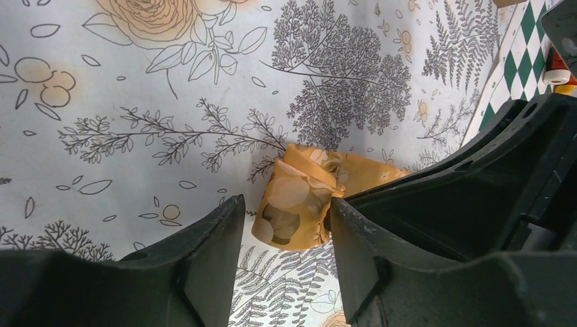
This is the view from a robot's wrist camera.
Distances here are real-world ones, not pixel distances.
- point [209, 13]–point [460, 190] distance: 14.1 cm
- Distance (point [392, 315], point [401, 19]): 21.4 cm
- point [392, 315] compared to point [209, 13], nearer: Point [392, 315]
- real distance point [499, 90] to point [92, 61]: 38.2 cm
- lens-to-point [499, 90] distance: 32.6 cm
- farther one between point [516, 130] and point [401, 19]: Point [401, 19]
